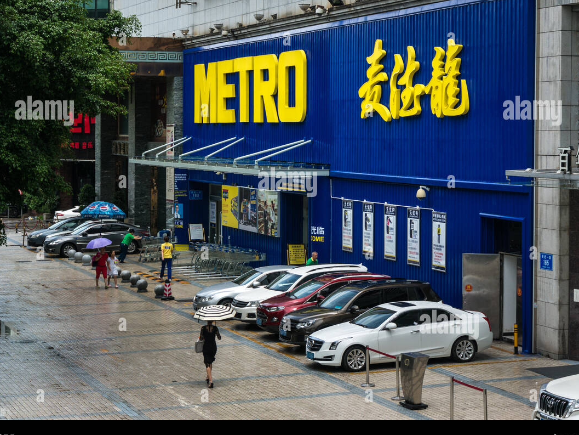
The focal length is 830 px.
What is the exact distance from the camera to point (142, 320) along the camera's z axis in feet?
82.4

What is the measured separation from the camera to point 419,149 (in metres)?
25.1

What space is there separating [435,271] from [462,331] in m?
4.82

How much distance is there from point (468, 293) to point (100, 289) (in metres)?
14.8

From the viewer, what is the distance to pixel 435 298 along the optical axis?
2172 cm

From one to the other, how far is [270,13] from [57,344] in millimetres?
17966

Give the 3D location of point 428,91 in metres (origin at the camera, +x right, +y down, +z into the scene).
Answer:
(4.12, -3.71, 24.67)

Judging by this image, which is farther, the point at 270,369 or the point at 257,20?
the point at 257,20

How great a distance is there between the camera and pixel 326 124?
30387 mm

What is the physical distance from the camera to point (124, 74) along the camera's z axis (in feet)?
105

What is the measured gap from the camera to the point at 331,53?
1178 inches

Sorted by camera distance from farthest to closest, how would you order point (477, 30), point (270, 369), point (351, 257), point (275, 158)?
point (275, 158), point (351, 257), point (477, 30), point (270, 369)

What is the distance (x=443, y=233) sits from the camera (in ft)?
78.5

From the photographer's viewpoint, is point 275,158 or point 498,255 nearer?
point 498,255

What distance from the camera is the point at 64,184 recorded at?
80.7 ft

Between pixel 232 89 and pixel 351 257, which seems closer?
pixel 351 257

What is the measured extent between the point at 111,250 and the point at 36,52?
67.2ft

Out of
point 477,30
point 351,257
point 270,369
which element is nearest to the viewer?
point 270,369

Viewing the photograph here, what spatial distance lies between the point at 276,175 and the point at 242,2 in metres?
10.7

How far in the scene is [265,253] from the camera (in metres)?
35.1

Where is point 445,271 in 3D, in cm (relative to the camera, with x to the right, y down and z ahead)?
(446, 154, 2394)

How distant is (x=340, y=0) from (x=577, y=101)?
37.8 ft

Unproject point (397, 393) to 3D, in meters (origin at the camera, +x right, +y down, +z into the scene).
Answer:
(2.11, 3.41, 16.30)
